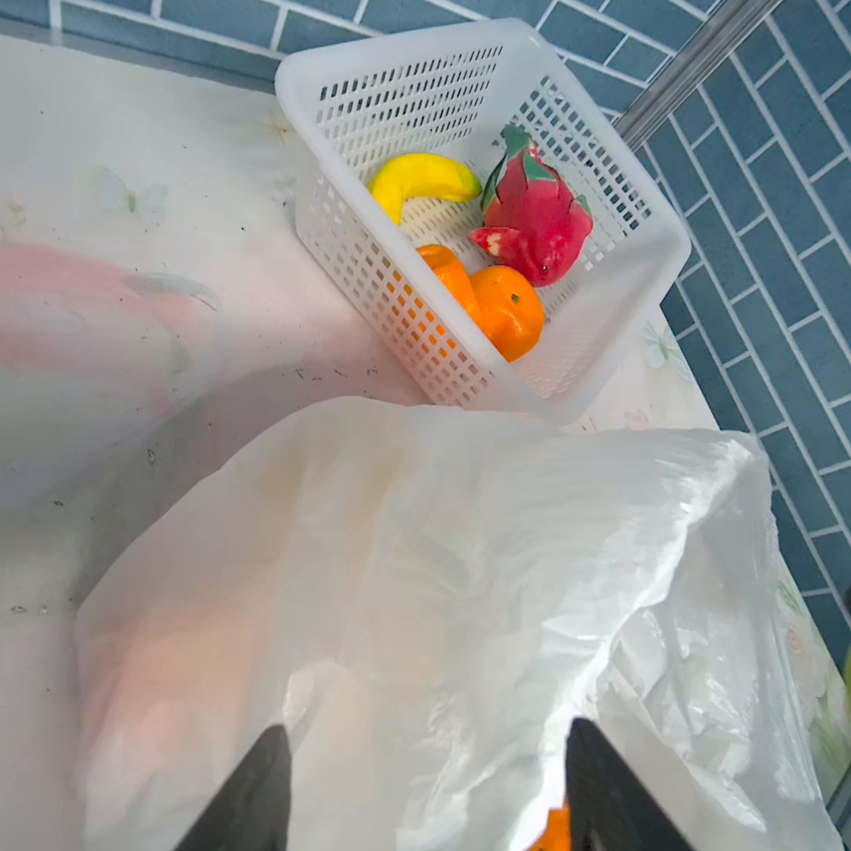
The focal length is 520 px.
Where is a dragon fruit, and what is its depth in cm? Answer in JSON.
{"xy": [539, 221], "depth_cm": 42.6}
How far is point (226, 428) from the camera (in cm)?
31.4
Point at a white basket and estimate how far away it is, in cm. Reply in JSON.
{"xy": [426, 90], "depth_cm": 41.6}
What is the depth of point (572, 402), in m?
0.322
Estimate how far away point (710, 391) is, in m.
0.684
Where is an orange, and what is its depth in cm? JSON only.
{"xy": [514, 315], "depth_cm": 40.1}
